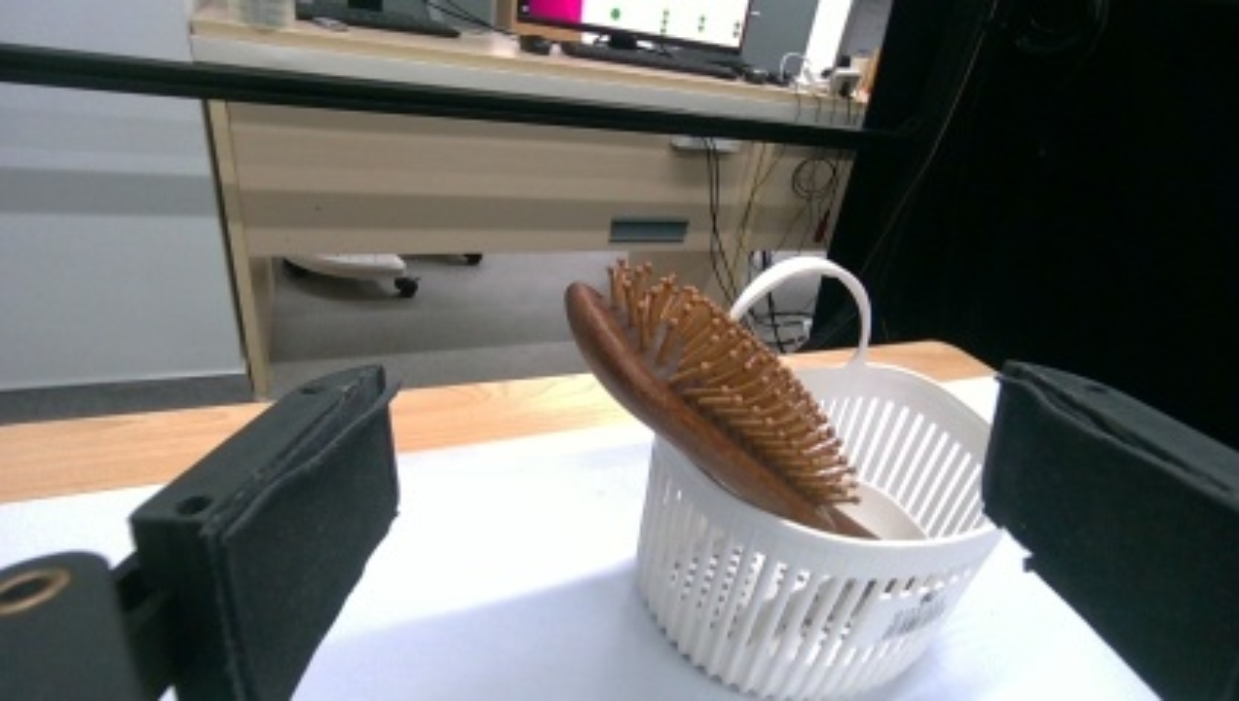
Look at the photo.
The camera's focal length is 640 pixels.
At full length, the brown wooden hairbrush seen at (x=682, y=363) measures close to 12.1 centimetres.
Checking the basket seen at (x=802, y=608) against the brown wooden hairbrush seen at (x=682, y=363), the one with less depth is the brown wooden hairbrush.
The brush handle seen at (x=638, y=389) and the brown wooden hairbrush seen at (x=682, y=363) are 1.9 centimetres apart.
